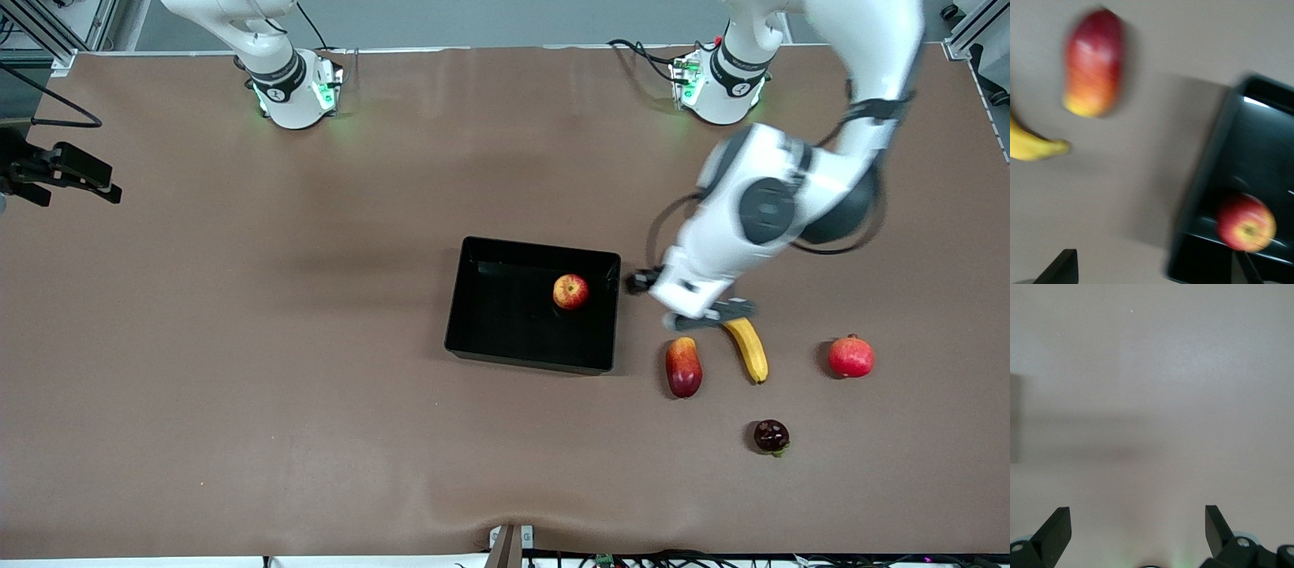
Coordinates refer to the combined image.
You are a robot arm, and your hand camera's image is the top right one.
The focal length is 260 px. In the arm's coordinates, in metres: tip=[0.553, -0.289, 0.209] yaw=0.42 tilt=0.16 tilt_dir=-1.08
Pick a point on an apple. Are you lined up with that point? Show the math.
Apple: at (1245, 221)
Spot straight below the gripper: (1161, 172)
Gap right in the picture: about 0.104 m
Gap up in the picture: about -0.049 m
Picture right, in the arm's axes = (cos(yaw), sin(yaw)) = (cos(0.42), sin(0.42)) = (0.913, 0.408)
Picture up, in the arm's axes = (-sin(yaw), cos(yaw)) = (-0.408, 0.913)
Move = gap right * picture right + gap up * picture up = 0.104 * (0.913, 0.408) + (-0.049) * (-0.408, 0.913) = (0.115, -0.002) m
Goal = tip + move = (0.553, -0.289) + (0.115, -0.002) = (0.668, -0.291) m
Length of the move = sqrt(0.115^2 + (-0.002)^2) = 0.115 m
Lined up (within 0.02 m)? 0.115 >= 0.02, so no
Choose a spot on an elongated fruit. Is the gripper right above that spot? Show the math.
Elongated fruit: at (1093, 71)
Spot straight below the gripper: (1161, 172)
Gap right in the picture: about -0.068 m
Gap up in the picture: about 0.132 m
Picture right, in the arm's axes = (cos(yaw), sin(yaw)) = (cos(0.42), sin(0.42)) = (0.913, 0.408)
Picture up, in the arm's axes = (-sin(yaw), cos(yaw)) = (-0.408, 0.913)
Move = gap right * picture right + gap up * picture up = -0.068 * (0.913, 0.408) + 0.132 * (-0.408, 0.913) = (-0.116, 0.093) m
Goal = tip + move = (0.553, -0.289) + (-0.116, 0.093) = (0.437, -0.196) m
Length of the move = sqrt((-0.116)^2 + 0.093^2) = 0.149 m
Lined up (within 0.02 m)? 0.149 >= 0.02, so no
